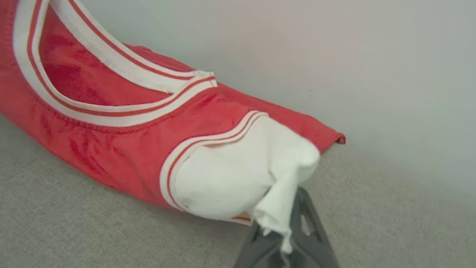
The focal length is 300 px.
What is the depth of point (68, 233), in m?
0.212
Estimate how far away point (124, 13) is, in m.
0.593
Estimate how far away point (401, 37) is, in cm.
40.7
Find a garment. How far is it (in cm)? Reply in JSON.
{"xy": [103, 130], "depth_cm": 24.3}
